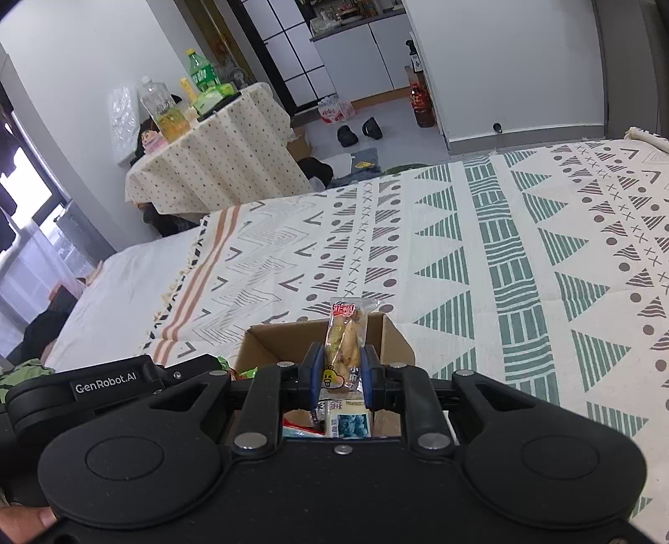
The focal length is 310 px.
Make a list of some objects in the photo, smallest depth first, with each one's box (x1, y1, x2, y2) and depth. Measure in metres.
- brown cardboard box: [235, 313, 415, 436]; 0.326 m
- green plastic bottle: [186, 49, 221, 92]; 0.791 m
- white plastic bag: [108, 87, 140, 165]; 1.233 m
- red-brown bottle: [410, 85, 436, 128]; 1.609 m
- black shoe: [362, 117, 383, 140]; 1.830 m
- white cabinet: [369, 14, 411, 89]; 1.906 m
- black shoe: [337, 125, 359, 147]; 1.925 m
- brown cardboard box: [287, 127, 313, 162]; 1.956 m
- white cabinet: [314, 24, 393, 101]; 2.163 m
- white plastic bag: [318, 94, 355, 123]; 2.294 m

